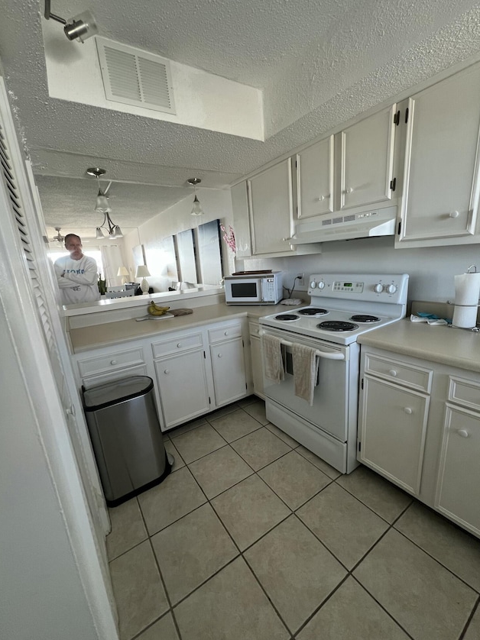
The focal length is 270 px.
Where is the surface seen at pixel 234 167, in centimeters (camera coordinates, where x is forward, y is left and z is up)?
(224, 5, 127)

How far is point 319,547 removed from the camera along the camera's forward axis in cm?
129

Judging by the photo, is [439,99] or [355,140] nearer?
[439,99]

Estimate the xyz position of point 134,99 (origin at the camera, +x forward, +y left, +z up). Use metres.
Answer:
(1.33, 0.53, 1.09)

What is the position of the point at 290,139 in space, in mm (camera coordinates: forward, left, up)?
(1814, -345, 1224)

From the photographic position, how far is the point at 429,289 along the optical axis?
1.68 metres

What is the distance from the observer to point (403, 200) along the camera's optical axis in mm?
1450

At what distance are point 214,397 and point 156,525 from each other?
0.98 metres

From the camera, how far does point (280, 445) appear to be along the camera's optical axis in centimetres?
198

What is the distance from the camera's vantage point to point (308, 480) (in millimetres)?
1668

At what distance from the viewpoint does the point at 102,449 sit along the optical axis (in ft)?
4.96

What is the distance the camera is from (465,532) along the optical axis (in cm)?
131

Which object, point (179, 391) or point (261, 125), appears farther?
point (179, 391)

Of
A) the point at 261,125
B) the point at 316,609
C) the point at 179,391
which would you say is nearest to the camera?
the point at 316,609

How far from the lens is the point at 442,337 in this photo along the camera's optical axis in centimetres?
135

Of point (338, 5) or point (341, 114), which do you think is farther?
point (341, 114)

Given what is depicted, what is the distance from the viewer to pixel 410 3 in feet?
3.50

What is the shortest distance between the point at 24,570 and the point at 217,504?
4.06 ft

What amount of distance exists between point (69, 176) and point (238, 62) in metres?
1.50

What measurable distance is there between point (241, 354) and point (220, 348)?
238 millimetres

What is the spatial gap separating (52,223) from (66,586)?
699 centimetres

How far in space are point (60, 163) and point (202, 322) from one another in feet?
4.79

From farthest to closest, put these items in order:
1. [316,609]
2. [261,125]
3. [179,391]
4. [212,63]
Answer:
[179,391], [261,125], [212,63], [316,609]
